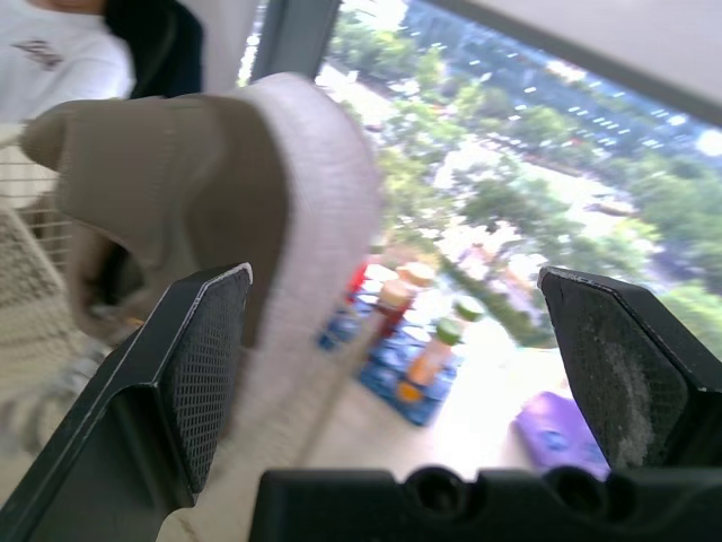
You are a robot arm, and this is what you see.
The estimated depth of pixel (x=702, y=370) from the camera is 6.1 cm.
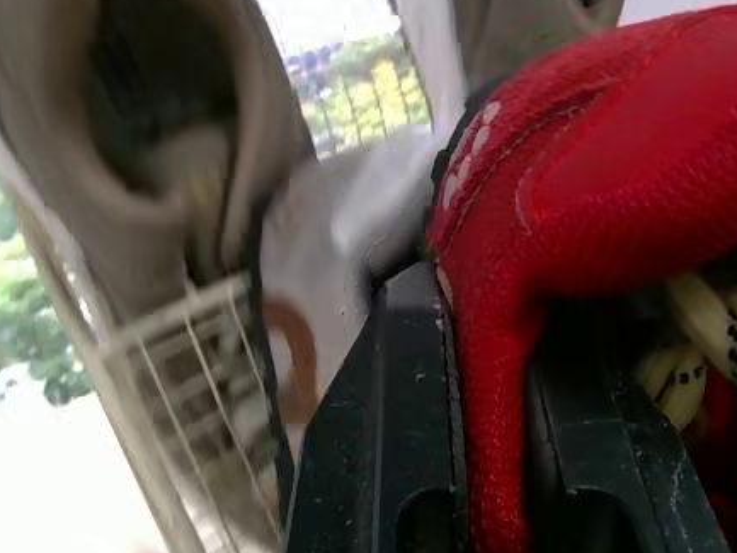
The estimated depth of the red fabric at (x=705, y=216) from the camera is 5.7 cm.
